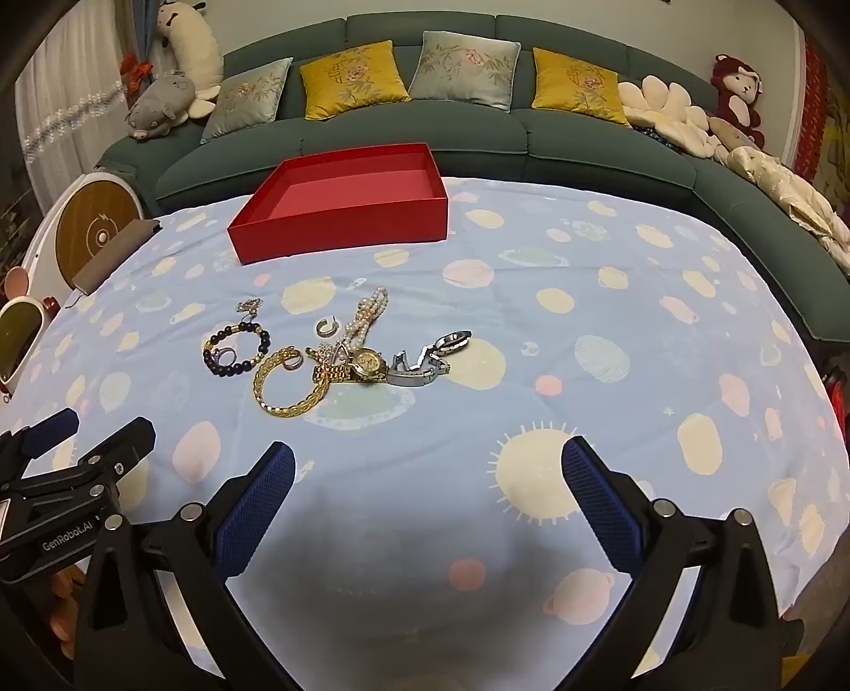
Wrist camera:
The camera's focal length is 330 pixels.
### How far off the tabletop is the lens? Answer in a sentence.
The camera is at 0.184 metres.

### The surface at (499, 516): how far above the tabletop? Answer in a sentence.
Its height is 0.000 metres.

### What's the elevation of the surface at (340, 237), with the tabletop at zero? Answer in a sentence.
Its height is 0.016 metres.

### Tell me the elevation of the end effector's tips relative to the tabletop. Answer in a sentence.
The drop is 0.062 metres.

